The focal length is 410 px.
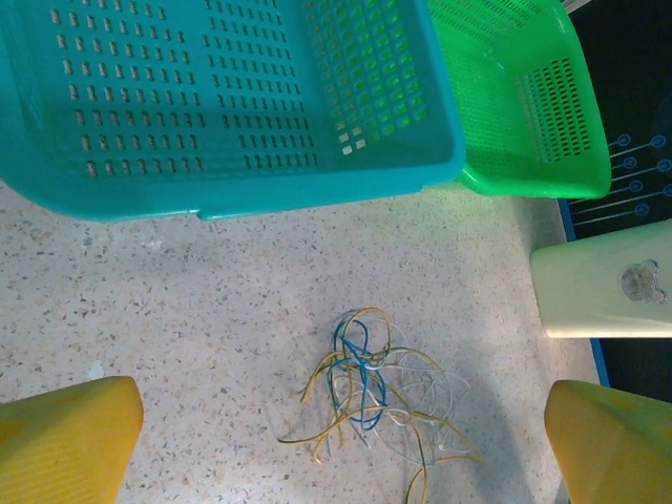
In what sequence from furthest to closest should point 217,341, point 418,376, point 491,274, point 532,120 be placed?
point 532,120, point 491,274, point 418,376, point 217,341

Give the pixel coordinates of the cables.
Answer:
(368, 394)

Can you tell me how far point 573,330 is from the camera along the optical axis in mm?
502

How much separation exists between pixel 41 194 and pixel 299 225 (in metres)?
0.201

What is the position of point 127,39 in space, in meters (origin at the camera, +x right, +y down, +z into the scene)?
(-0.130, -0.133, 0.253)

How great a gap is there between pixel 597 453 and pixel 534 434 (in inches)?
18.12

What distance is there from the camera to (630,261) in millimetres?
445

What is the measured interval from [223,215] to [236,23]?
0.217m

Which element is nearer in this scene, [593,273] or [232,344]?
[232,344]

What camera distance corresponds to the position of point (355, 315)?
33.1cm

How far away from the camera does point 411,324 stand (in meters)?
0.371

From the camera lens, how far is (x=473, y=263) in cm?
45.4

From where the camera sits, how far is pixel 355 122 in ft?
1.055

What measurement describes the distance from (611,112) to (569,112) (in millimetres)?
147

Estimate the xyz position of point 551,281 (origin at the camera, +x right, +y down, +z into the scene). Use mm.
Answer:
(272, 38, 512)

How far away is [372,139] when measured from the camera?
0.316 metres

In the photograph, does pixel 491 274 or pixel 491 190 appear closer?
pixel 491 190

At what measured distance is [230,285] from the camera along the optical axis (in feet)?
0.888
